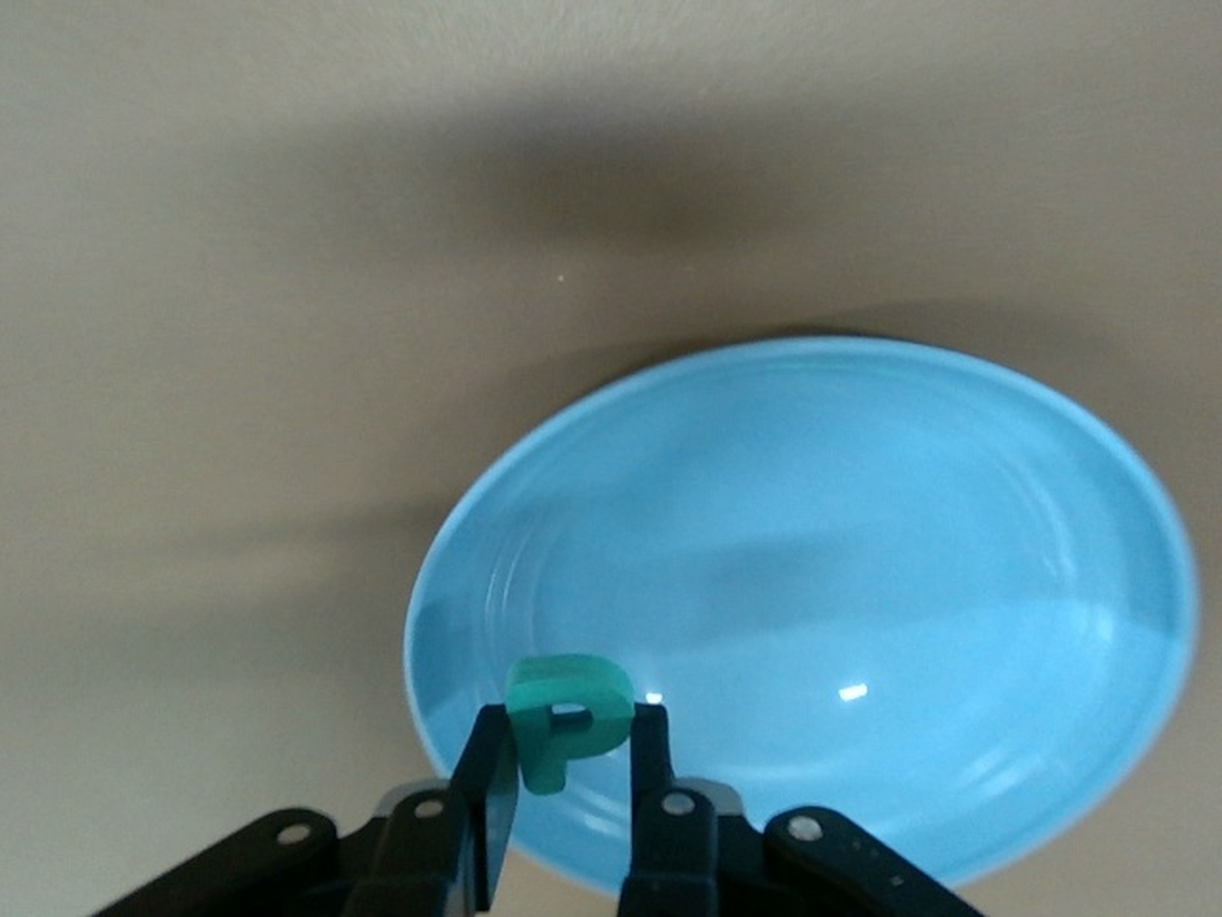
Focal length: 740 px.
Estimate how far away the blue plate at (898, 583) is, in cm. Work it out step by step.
True span ≈ 18.3 cm
Edges: (454, 509), (1186, 668)
Span in pixels = √((1186 - 454)² + (668 - 509)²) = 749 px
Distance from the camera = focal length · true span / span in pixels = 740 · 18.3 / 749 = 18.1 cm
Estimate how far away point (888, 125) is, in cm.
14.7
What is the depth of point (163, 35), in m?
0.14
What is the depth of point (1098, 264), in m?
0.16
